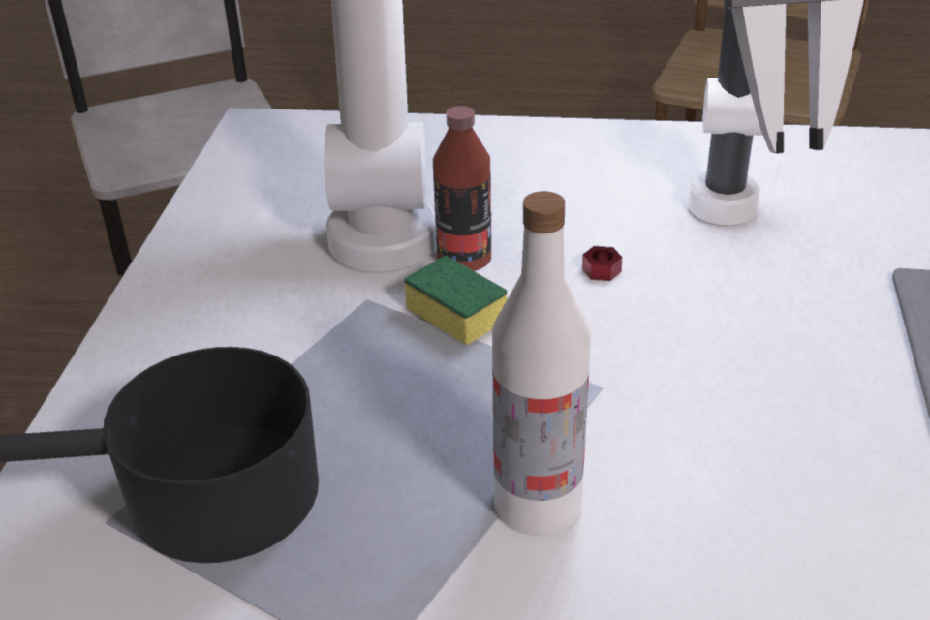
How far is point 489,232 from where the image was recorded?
4.087ft

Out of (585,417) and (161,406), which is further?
(161,406)

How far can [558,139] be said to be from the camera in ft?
4.924

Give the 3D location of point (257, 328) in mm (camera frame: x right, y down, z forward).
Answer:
(-219, 20, 1179)

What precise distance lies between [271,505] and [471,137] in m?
0.462

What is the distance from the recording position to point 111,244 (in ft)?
9.269

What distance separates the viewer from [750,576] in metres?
0.899

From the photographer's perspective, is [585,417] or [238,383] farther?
[238,383]

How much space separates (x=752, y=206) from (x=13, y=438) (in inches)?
33.13

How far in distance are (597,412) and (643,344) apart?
0.383 feet

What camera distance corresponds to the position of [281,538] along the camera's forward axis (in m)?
0.938

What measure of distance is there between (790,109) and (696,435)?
1.688 metres

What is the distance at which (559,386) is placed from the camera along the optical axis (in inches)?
33.21

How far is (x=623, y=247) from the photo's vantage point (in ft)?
4.221

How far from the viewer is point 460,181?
118.4 cm

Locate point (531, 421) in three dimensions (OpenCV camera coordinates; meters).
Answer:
(0.051, 0.086, 0.864)

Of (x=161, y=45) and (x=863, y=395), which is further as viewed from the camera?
(x=161, y=45)
